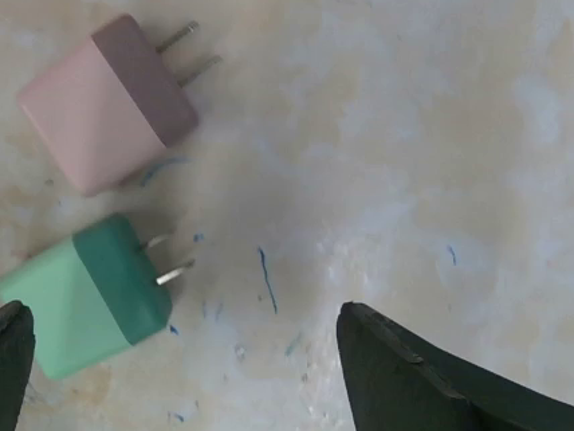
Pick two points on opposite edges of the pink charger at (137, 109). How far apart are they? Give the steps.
True span: about 4.0 cm
Opposite edges: (89, 37), (164, 149)
Span in pixels = sqrt((164 - 89)^2 + (149 - 37)^2) = 135 px
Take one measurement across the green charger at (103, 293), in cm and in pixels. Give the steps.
True span: about 4.0 cm
Opposite edges: (72, 237), (132, 346)
Span in pixels = sqrt((132 - 72)^2 + (346 - 237)^2) = 124 px
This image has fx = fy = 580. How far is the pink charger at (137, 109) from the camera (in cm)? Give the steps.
Distance from the camera = focal length * true span / span in pixels = 580 * 4.0 / 135 = 17.2 cm
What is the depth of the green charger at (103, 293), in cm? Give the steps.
Distance from the camera = focal length * true span / span in pixels = 580 * 4.0 / 124 = 18.7 cm
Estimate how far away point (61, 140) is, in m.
0.18
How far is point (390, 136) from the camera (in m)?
0.20
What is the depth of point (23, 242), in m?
0.21
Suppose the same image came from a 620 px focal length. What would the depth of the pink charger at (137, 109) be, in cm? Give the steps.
Distance from the camera = focal length * true span / span in pixels = 620 * 4.0 / 135 = 18.4 cm
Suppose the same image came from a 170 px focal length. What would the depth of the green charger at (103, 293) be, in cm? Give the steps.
Distance from the camera = focal length * true span / span in pixels = 170 * 4.0 / 124 = 5.5 cm
